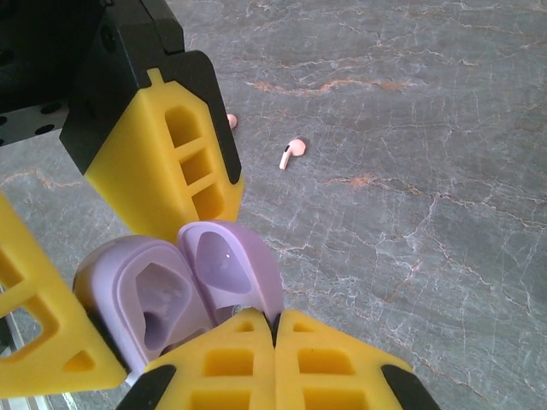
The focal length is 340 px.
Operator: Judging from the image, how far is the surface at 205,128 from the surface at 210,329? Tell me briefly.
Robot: The distance is about 5.6 cm.
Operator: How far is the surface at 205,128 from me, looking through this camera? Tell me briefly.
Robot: Its depth is about 9.6 cm.
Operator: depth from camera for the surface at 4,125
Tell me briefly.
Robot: Maybe 9.6 cm.
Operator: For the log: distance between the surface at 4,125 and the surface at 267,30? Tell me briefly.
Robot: ~36.6 cm
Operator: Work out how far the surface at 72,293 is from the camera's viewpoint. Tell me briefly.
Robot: 6.8 cm from the camera.
